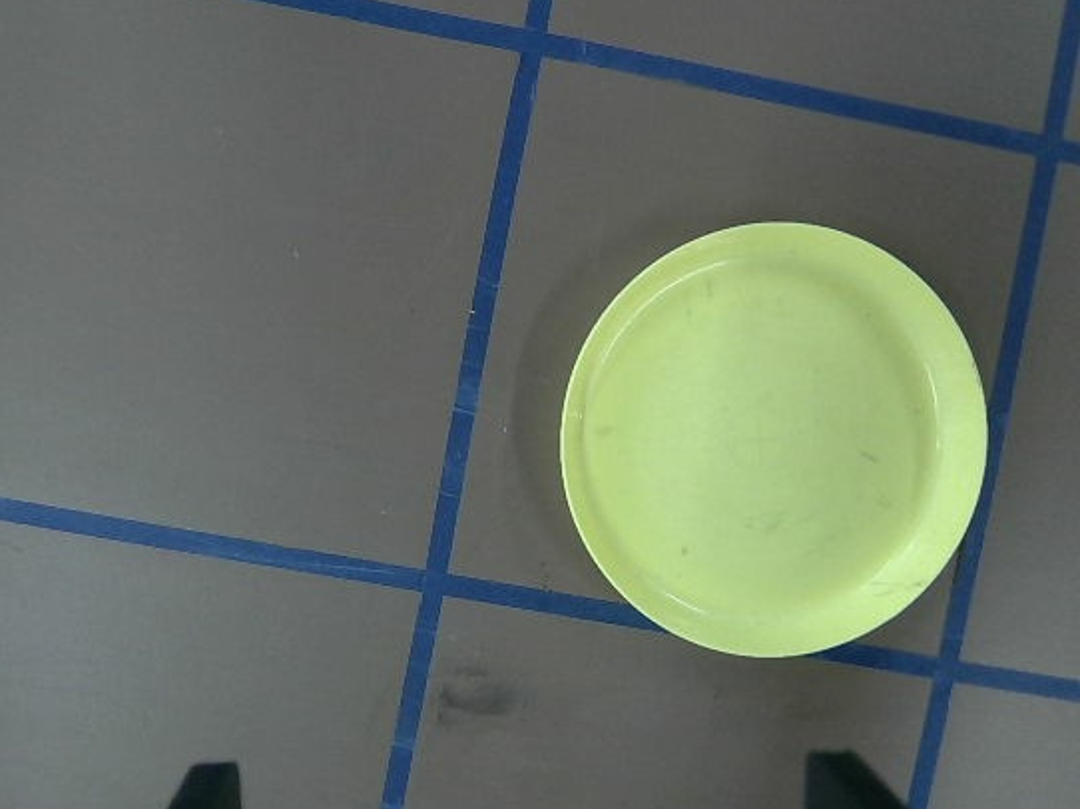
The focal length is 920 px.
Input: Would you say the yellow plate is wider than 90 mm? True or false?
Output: True
